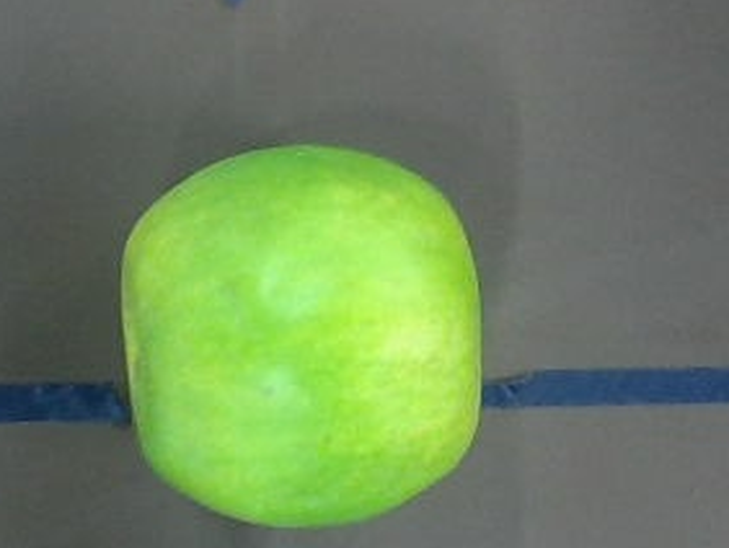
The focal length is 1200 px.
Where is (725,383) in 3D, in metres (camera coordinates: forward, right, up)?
(0.326, 0.093, -0.028)

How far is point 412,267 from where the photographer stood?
0.24 meters

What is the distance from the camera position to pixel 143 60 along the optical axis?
0.28 meters

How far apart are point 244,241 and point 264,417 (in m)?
0.04

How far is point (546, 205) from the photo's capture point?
1.014 ft

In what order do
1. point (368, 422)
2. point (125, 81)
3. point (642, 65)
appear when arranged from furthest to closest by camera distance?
point (642, 65) > point (125, 81) > point (368, 422)

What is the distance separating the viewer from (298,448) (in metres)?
0.24

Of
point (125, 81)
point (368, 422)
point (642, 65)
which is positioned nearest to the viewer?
point (368, 422)

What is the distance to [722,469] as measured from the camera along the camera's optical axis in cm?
33.0

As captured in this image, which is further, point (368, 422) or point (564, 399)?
point (564, 399)

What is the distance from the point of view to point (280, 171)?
24.9cm

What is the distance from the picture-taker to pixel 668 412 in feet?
1.06

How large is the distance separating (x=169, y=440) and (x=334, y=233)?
0.179ft

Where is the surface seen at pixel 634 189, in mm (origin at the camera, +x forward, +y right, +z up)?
(312, 68, 22)

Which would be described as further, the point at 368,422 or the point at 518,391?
the point at 518,391

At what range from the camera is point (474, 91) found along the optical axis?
30.1cm

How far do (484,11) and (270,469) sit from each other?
127 millimetres

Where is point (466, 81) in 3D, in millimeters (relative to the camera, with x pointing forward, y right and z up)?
(300, 25, 48)

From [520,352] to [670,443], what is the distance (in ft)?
0.16

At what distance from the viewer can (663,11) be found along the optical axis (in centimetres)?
30.5

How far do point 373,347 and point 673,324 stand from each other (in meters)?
0.11

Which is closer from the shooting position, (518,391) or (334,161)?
(334,161)

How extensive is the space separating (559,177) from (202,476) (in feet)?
0.40
